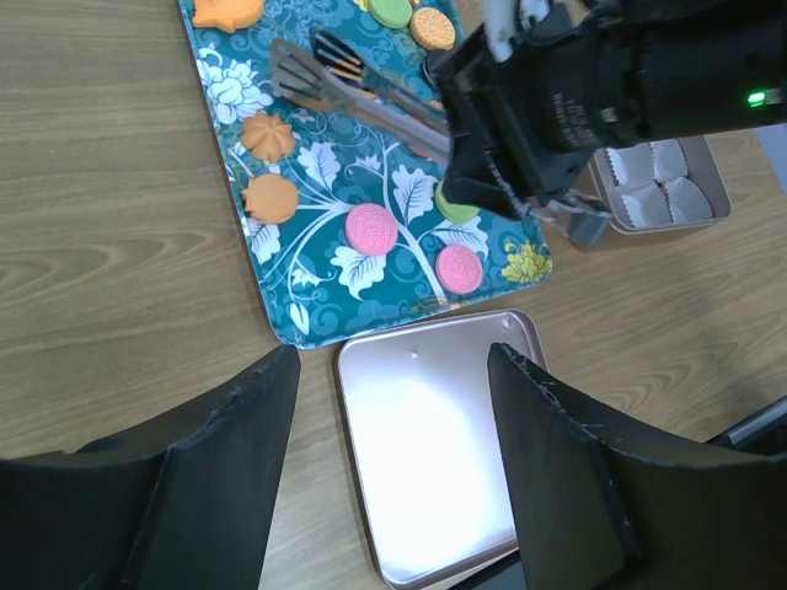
farther from the fingertips — the tan cookie at column 433, row 30 or the teal tray at column 328, row 294?
Answer:
the tan cookie
Going by the photo, to move the tan cookie at column 433, row 30 to where the orange cookie at column 272, row 196 is, would you go right or left?
Answer:
left
In the image, does the tan cookie at column 433, row 30 appear up or down from the orange cookie at column 272, row 196?
Answer:
up
